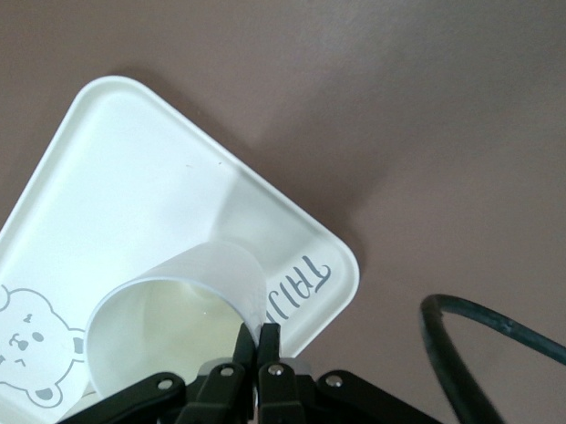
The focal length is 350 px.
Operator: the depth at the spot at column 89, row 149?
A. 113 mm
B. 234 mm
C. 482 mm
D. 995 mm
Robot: B. 234 mm
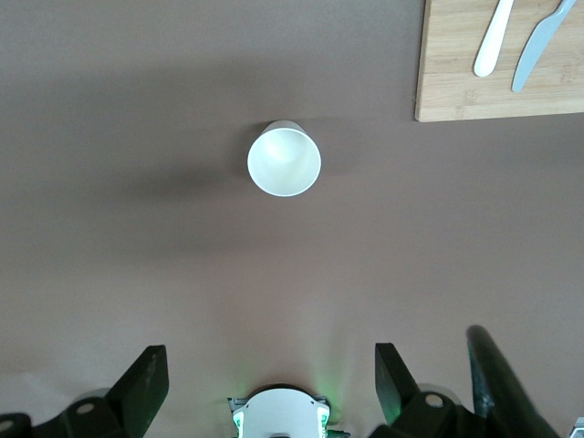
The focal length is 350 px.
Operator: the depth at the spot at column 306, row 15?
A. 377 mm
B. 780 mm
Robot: A. 377 mm
